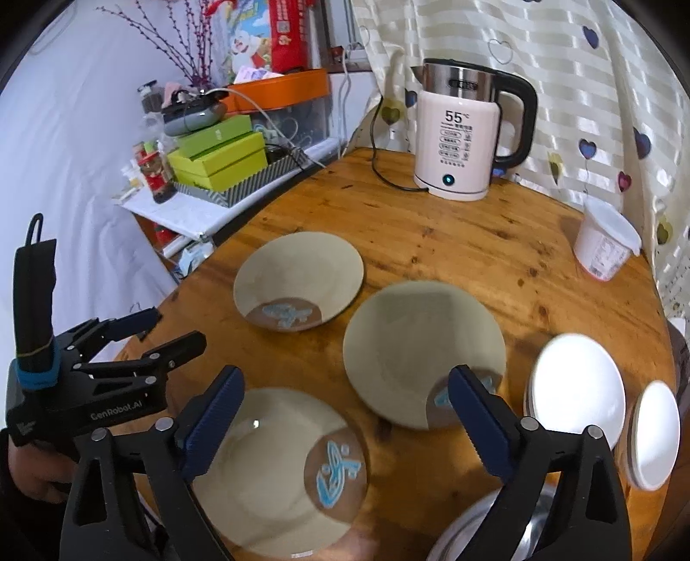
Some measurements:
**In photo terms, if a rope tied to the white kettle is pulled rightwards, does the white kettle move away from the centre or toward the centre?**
Away from the centre.

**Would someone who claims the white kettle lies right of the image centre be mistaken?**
No.

